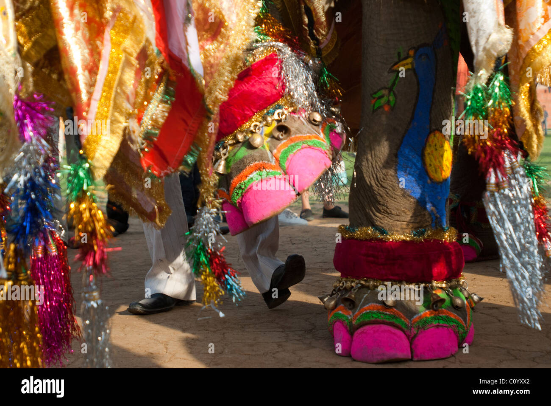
ok so the black leather shoe at (156, 304) and the pink tassel at (54, 298), which one is further away from the camera in this shot
Use a full sentence.
When the black leather shoe at (156, 304) and the pink tassel at (54, 298) are compared by camera distance, the farther is the black leather shoe.

How far from the camera would you say the colorful tassel at (507, 193) is? Use a full sentence.
The colorful tassel at (507, 193) is at a depth of 2.22 m.

What depth does the camera see the silver tinsel tassel at (516, 237) at? Use a full sentence.
The camera's distance to the silver tinsel tassel at (516, 237) comes out to 2.22 m.

From the camera, how far is the surface at (196, 248)? Use a full sentence.
The picture puts the surface at (196, 248) at a depth of 2.26 m.

Camera-to-surface at (52, 23) range? Use a full sentence.
The distance from the camera to the surface at (52, 23) is 2.00 m.

